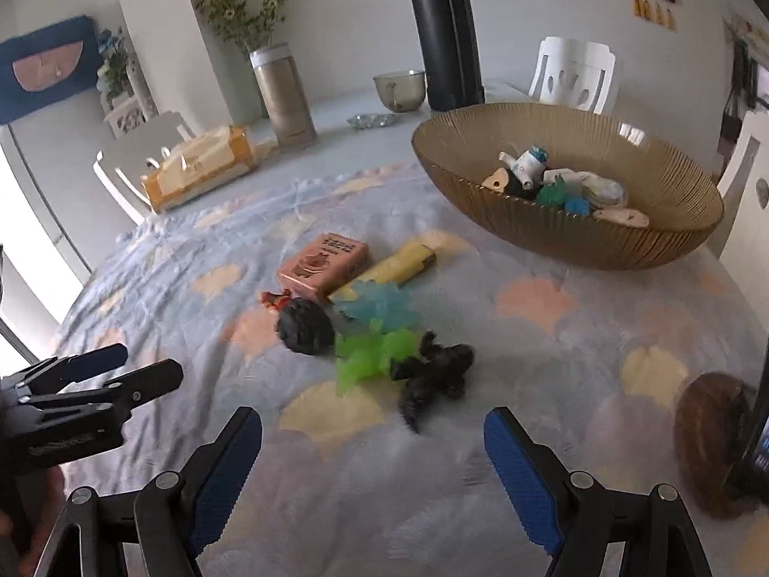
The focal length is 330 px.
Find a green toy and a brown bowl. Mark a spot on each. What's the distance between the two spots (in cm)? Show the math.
Green toy: pixel (369, 352), depth ≈ 17.1 cm
Brown bowl: pixel (460, 145), depth ≈ 27.6 cm
Difference in the image plane ≈ 20.4 cm
Depth difference = 27.6 - 17.1 = 10.5 cm
Distance = sqrt(difference in the image plane^2 + depth difference^2) = sqrt(20.4^2 + 10.5^2) = 22.9 cm
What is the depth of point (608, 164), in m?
0.248
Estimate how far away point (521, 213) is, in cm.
15.3
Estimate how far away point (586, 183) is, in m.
0.243
